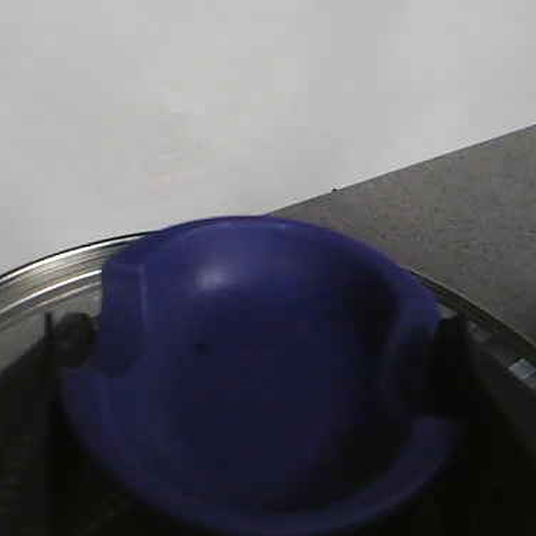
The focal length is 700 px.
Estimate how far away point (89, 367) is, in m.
0.10
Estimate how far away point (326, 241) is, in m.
0.12
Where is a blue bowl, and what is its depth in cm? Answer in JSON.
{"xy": [251, 389], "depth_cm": 11.1}
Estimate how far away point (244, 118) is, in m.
0.46
